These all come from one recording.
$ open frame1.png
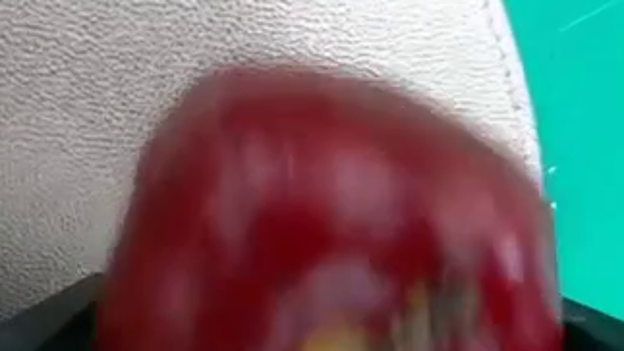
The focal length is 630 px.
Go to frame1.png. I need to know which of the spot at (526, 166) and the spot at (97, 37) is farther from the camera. spot at (526, 166)
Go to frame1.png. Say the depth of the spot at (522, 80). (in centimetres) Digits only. 14.2
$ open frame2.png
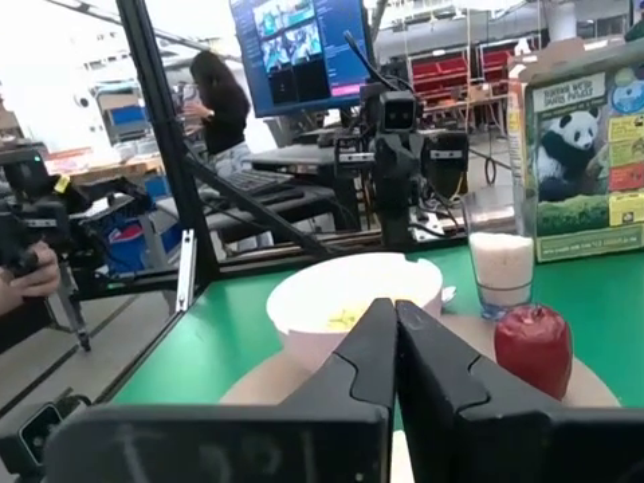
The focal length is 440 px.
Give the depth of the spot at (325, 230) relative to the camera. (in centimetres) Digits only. 123.4
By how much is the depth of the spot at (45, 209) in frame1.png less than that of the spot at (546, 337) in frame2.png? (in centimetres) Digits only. 20.0
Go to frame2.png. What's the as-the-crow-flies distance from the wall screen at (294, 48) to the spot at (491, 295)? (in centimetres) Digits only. 118.6
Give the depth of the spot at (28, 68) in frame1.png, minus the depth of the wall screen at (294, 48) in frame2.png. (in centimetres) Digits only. -129.7
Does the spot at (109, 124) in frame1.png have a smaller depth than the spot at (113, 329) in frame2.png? yes
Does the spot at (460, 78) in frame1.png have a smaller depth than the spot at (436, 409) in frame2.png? no
